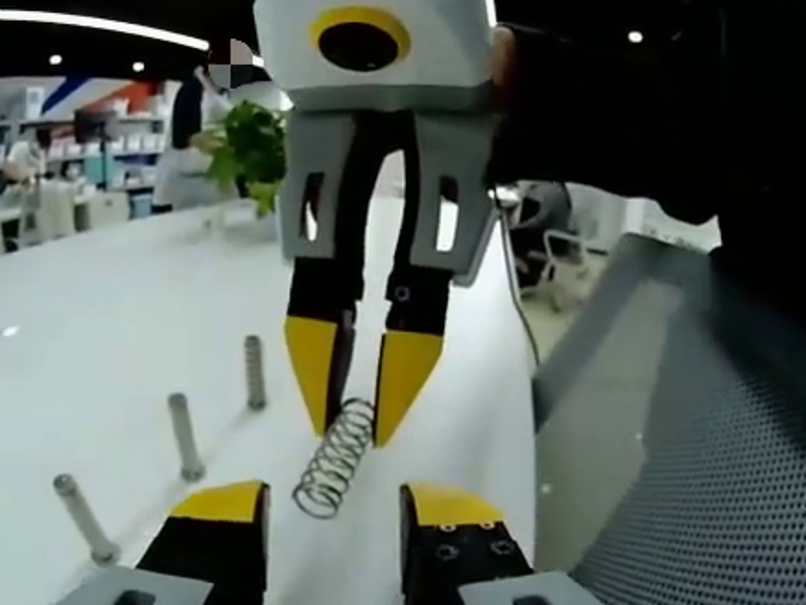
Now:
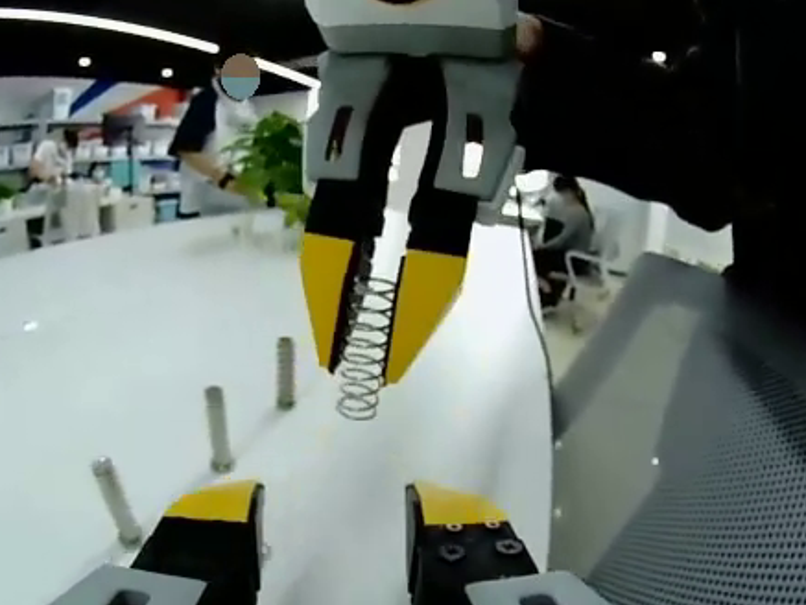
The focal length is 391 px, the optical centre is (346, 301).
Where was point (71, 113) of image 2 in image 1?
[43, 112]
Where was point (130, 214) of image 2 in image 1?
[104, 211]
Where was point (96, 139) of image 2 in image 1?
[69, 137]
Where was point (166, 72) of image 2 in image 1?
[138, 66]
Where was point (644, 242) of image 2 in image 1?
[623, 221]
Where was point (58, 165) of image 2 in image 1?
[31, 165]
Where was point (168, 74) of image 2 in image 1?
[140, 68]
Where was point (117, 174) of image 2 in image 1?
[90, 171]
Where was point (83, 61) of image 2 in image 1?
[54, 59]
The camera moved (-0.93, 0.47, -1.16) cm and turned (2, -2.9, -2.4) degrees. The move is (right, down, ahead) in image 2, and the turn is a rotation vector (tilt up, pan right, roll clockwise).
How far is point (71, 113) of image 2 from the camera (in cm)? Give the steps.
Match in image 1: (43, 112)
Lens distortion: too large to triangulate
Depth ~ 330.7 cm
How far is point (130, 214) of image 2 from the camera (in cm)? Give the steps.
Match in image 1: (104, 211)
Lens distortion: too large to triangulate
Depth ~ 286.3 cm
